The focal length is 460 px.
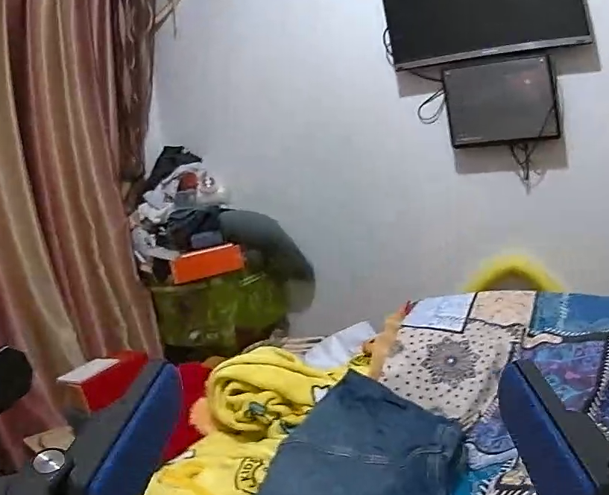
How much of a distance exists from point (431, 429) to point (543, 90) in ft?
4.145

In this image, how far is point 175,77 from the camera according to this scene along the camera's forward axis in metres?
2.299

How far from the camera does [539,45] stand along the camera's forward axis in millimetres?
1309

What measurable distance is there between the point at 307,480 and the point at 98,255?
1.682m

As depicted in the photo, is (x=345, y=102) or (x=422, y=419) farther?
(x=345, y=102)

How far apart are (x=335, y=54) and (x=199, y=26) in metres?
0.839

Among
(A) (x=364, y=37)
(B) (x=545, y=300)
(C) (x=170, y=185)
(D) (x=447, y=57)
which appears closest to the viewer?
(B) (x=545, y=300)

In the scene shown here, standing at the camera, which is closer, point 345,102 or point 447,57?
point 447,57

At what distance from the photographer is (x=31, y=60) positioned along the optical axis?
1.680m

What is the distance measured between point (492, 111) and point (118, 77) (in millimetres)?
1793

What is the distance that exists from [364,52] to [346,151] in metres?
0.418

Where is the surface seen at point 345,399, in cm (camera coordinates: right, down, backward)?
(5.8, 22.2, -64.4)

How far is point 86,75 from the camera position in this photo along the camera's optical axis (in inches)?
76.39

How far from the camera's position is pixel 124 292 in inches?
76.54

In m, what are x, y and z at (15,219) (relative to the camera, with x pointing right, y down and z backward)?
(-1.194, -0.114, -1.627)

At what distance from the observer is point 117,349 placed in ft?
6.226

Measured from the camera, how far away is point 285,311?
7.055 feet

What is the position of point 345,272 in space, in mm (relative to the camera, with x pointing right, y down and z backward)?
(177, 108, -1998)

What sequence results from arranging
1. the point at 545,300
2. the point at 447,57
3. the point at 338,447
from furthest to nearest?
the point at 447,57 → the point at 545,300 → the point at 338,447

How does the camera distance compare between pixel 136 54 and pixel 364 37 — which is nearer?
pixel 364 37

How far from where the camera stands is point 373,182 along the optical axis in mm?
1835

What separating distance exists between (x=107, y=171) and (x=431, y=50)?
4.945 feet

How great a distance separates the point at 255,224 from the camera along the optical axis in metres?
1.891
